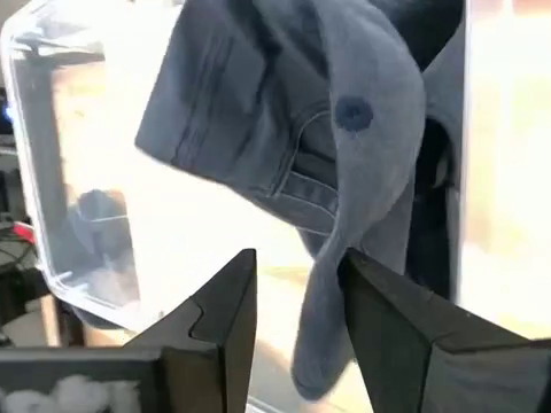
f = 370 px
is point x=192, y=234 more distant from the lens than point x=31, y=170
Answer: yep
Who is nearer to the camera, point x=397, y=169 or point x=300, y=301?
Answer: point x=397, y=169
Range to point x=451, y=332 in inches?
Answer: 2.4
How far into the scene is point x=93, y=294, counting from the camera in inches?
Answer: 13.4
